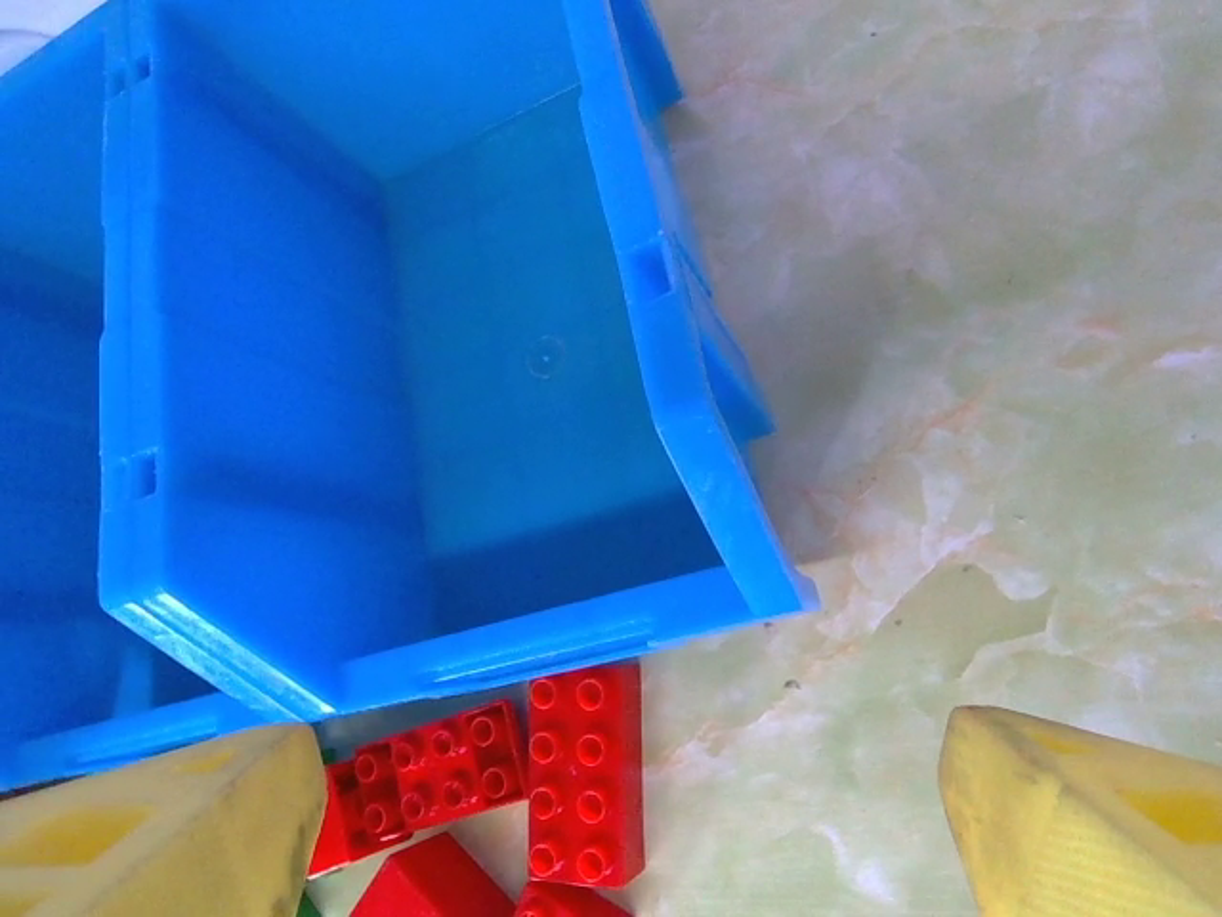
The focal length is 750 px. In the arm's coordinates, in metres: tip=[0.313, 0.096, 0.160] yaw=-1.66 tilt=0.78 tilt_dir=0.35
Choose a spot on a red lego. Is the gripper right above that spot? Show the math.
Red lego: pixel (587, 816)
Going straight down, the gripper lands at: (821, 691)
Offset right in the image ≈ -0.067 m
Offset up in the image ≈ -0.034 m
Image right, in the arm's axes = (cos(yaw), sin(yaw)) = (cos(-1.66), sin(-1.66)) = (-0.089, -0.996)
Image up, in the arm's axes = (-sin(yaw), cos(yaw)) = (0.996, -0.089)
Move = offset right × image right + offset up × image up = -0.067 × (-0.089, -0.996) + (-0.034) × (0.996, -0.089) = (-0.028, 0.070) m
New position = tip + move = (0.313, 0.096) + (-0.028, 0.070) = (0.285, 0.166) m
Distance to move = √((-0.028)² + 0.070²) = 0.075 m
Lined up (within 0.02 m)? 0.075 ≥ 0.02, so no
